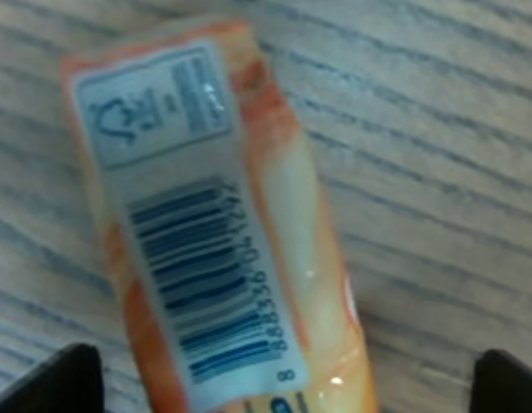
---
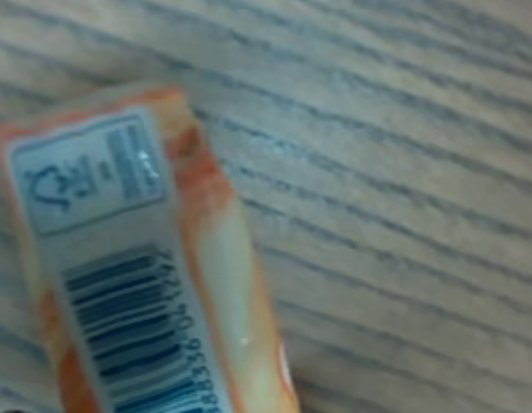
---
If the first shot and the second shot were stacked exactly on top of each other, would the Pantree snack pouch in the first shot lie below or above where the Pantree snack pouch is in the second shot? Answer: above
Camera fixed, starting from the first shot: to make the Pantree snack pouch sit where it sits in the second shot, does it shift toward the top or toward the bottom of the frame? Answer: toward the bottom
